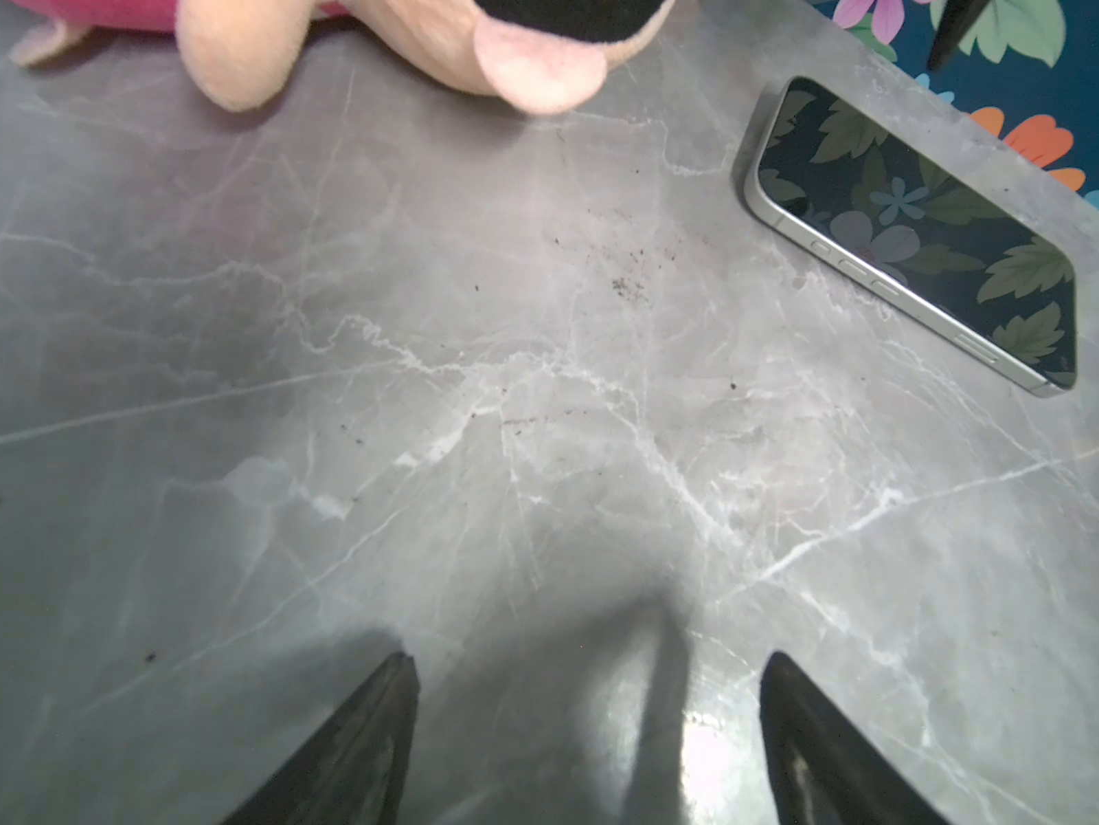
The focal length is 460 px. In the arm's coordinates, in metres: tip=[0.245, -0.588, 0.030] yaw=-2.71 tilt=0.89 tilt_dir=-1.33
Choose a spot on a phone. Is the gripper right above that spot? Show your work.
Phone: pixel (840, 184)
Where the gripper would land: (574, 677)
Gap right in the picture ≈ 0.096 m
Gap up in the picture ≈ 0.152 m
Picture right, in the arm's axes = (cos(yaw), sin(yaw)) = (cos(-2.71), sin(-2.71)) = (-0.908, -0.418)
Picture up, in the arm's axes = (-sin(yaw), cos(yaw)) = (0.418, -0.908)
Move = gap right * picture right + gap up * picture up = 0.096 * (-0.908, -0.418) + 0.152 * (0.418, -0.908) = (-0.024, -0.178) m
Target = tip + move = (0.245, -0.588) + (-0.024, -0.178) = (0.221, -0.766) m
Length of the move = sqrt((-0.024)^2 + (-0.178)^2) = 0.180 m
Lined up (within 0.02 m)? 0.180 >= 0.02, so no
